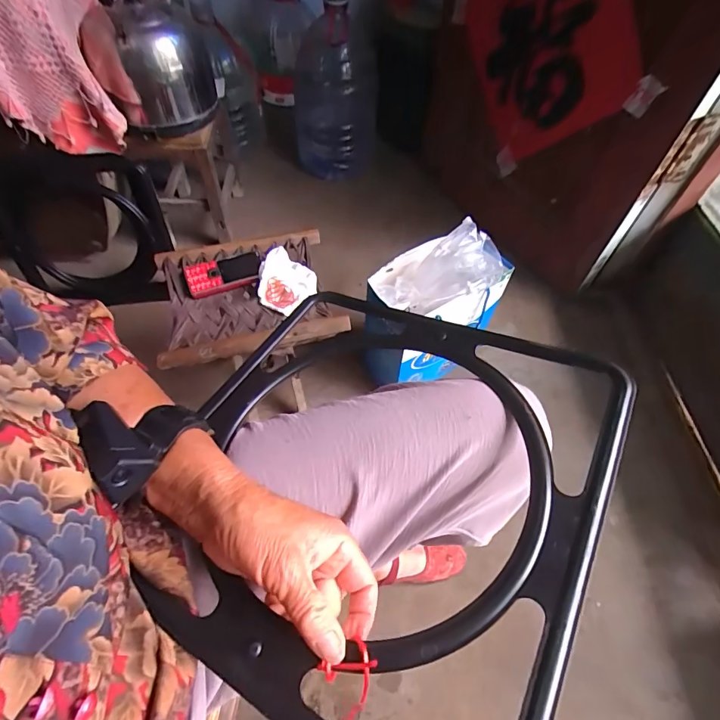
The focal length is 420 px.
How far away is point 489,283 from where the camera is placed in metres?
0.713

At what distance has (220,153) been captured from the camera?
126.7 centimetres

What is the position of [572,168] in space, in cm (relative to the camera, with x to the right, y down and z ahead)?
(47.0, -42.3, 93.4)

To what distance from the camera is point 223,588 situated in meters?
0.283

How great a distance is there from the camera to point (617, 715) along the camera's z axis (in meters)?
0.624

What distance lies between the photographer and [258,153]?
1336mm

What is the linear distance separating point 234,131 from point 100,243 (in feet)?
1.943

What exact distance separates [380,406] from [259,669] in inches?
7.64

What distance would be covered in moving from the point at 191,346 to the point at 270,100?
123.7 cm

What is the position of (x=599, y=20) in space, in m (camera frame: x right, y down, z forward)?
(0.472, -0.669, 0.835)

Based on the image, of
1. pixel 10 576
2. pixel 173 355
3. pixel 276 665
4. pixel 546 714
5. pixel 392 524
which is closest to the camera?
pixel 10 576

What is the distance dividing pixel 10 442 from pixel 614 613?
847 mm

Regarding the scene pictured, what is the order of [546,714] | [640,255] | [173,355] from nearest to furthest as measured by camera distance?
[546,714] → [173,355] → [640,255]

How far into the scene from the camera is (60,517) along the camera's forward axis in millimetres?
211

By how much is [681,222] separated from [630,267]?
0.131 m

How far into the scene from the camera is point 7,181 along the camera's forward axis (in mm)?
905

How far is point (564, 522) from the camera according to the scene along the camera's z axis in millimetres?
278

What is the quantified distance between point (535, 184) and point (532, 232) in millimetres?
125

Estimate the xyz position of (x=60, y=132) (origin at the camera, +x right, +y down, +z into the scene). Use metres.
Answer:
(-0.582, -0.442, 0.823)

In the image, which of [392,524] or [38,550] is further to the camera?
[392,524]

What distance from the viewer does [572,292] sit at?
105.8cm

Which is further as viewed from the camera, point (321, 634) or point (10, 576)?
point (321, 634)

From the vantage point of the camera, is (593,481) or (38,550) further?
(593,481)
